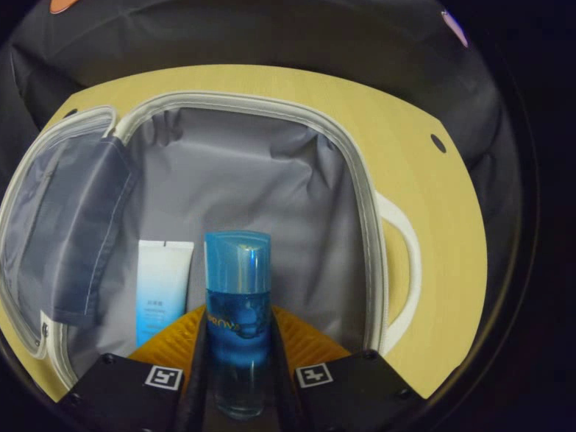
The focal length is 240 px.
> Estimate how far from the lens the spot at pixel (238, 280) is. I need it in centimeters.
10.9 centimeters
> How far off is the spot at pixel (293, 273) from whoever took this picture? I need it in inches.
8.4 inches
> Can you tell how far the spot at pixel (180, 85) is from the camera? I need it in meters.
0.373 meters
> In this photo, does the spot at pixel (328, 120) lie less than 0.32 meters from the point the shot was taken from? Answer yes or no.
yes
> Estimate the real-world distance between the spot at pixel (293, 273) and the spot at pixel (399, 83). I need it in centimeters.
59.5 centimeters
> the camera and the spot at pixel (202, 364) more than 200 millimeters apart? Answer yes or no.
no
